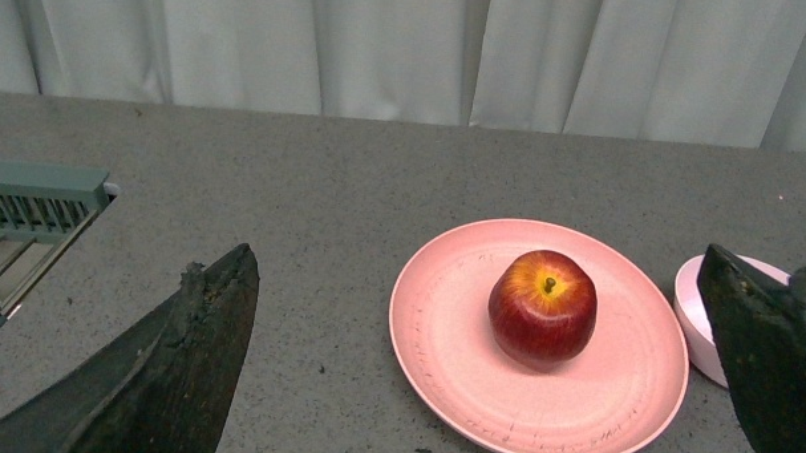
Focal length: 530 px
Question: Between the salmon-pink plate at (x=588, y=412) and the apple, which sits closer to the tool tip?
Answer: the apple

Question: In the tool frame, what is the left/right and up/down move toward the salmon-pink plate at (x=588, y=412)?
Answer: 108 mm right / 273 mm down

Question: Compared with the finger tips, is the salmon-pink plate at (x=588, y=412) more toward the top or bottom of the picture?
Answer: bottom

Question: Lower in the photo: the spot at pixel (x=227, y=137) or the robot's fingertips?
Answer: the robot's fingertips

